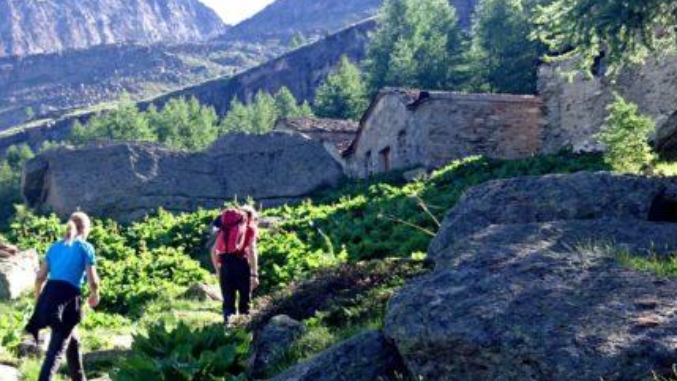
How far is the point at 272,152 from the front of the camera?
96.4 ft

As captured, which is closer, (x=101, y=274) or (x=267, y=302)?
(x=267, y=302)

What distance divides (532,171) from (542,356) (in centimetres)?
1622

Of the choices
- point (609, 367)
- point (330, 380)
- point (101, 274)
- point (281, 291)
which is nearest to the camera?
point (609, 367)

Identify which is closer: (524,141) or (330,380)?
(330,380)

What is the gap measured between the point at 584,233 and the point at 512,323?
221 centimetres

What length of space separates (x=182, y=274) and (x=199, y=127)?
42.0 metres

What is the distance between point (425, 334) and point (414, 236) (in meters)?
9.83

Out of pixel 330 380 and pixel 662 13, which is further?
pixel 662 13

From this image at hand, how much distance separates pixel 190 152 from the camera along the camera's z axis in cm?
2875

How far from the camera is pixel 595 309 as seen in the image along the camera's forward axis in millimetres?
4561

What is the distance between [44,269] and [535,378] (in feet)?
22.0

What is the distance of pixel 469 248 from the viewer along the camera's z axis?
6325mm

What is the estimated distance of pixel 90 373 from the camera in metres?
9.61

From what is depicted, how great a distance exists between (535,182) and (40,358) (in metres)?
7.25

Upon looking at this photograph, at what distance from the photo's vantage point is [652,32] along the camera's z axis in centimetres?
1077

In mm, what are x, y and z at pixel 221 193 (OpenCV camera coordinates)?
(-4636, 135, 27489)

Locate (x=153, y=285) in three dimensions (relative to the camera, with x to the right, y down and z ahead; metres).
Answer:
(-3.97, 2.03, 14.78)

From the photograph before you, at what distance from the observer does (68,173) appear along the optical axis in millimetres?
26018

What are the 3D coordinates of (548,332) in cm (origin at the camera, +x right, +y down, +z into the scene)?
(115, 82, 436)

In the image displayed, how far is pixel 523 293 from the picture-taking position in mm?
4930

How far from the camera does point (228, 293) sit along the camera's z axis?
10.5 meters

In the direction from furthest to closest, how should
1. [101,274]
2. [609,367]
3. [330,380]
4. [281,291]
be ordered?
[101,274], [281,291], [330,380], [609,367]
